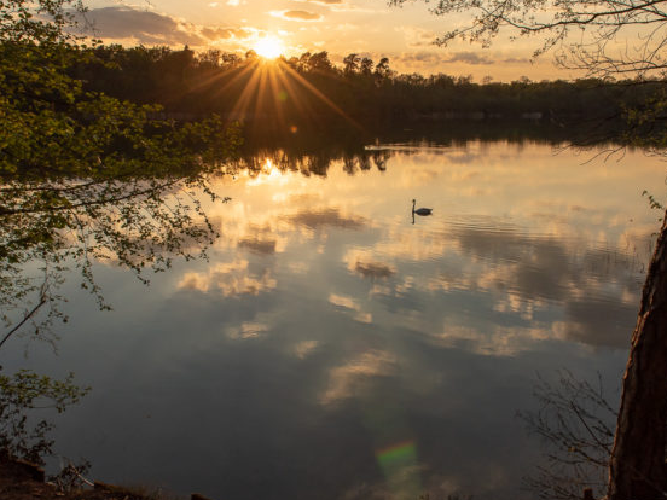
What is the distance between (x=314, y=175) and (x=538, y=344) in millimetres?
28240

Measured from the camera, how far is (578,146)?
29.7 ft

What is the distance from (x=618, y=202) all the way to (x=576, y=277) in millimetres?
13610

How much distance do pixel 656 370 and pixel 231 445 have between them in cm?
587

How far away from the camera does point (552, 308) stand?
13513 millimetres

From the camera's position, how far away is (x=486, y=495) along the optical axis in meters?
6.92

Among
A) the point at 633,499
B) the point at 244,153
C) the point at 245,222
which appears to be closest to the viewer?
the point at 633,499

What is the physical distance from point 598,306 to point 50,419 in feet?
40.7

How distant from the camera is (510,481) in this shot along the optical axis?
7219mm

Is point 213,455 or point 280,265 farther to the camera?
point 280,265

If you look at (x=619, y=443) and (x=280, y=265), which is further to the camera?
(x=280, y=265)

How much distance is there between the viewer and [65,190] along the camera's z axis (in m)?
7.89

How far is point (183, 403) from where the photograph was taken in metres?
9.14

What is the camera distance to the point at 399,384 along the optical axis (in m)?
9.82

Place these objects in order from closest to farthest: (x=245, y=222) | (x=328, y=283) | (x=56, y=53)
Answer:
(x=56, y=53) → (x=328, y=283) → (x=245, y=222)

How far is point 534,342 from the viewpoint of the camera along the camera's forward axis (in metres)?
11.6

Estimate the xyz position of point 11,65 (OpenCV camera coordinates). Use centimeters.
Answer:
(-412, -236, 679)

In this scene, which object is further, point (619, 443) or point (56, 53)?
point (56, 53)

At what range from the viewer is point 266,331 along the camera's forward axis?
40.4ft

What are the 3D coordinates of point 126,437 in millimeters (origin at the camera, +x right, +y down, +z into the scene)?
(-3183, 2885, 8177)

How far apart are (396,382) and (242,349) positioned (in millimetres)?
3467

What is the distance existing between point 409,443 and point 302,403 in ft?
6.71

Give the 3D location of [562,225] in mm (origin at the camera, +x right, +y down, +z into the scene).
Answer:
(9694, -1053, 22404)
